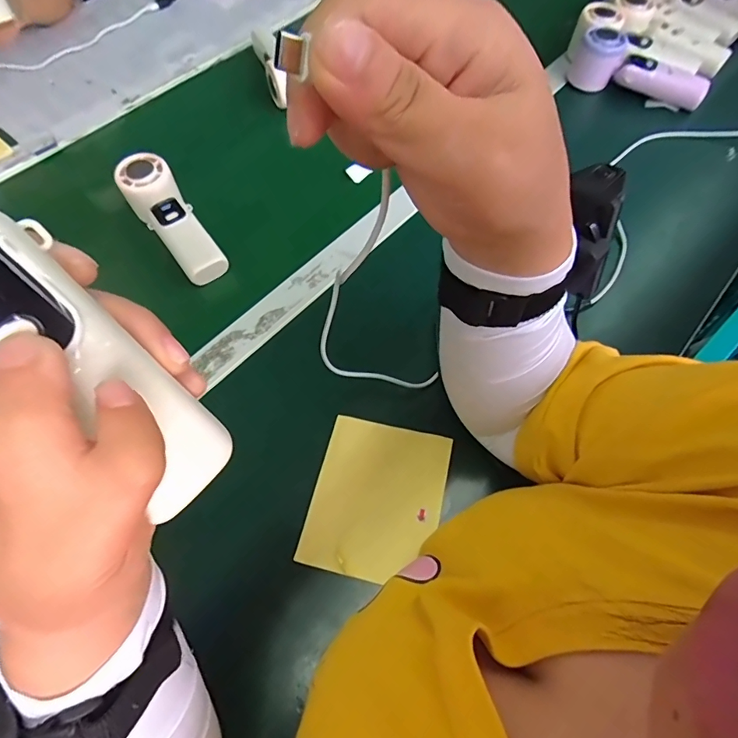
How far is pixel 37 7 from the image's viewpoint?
749 mm

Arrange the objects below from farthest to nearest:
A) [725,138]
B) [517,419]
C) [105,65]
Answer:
[105,65]
[725,138]
[517,419]

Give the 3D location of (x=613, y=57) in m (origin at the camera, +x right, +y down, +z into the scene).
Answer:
(0.305, -0.388, 0.561)

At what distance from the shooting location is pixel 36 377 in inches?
4.12

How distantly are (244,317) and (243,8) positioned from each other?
671mm

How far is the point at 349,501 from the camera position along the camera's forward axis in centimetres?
34.1

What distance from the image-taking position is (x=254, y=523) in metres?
0.462

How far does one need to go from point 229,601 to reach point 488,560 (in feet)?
0.958

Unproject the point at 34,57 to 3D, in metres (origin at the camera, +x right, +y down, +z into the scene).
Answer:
(-0.544, -0.507, 0.730)

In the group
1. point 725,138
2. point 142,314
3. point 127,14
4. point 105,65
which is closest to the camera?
point 142,314

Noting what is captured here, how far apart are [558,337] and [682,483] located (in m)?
0.099

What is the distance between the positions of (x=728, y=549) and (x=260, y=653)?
0.393m

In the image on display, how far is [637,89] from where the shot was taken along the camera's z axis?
57.5 centimetres

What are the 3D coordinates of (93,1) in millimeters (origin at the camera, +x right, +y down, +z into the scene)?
(-476, -635, 776)

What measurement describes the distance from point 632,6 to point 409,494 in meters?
0.723

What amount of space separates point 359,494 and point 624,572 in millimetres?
192

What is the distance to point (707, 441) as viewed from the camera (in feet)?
0.654

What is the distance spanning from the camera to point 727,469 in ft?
0.619

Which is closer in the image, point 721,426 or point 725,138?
point 721,426

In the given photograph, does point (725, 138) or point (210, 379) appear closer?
point (210, 379)

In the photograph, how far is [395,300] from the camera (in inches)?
14.14

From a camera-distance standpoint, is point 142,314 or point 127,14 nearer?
point 142,314

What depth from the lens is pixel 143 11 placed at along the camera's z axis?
758mm
